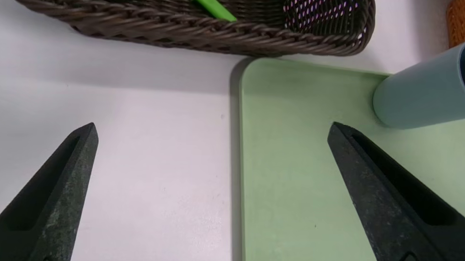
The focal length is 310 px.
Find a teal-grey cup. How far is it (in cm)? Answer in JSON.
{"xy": [442, 92], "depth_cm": 29.0}
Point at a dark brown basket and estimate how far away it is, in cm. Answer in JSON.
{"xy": [325, 5], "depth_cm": 30.5}
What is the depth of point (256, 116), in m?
0.335
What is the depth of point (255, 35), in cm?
24.3
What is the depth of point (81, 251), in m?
0.276
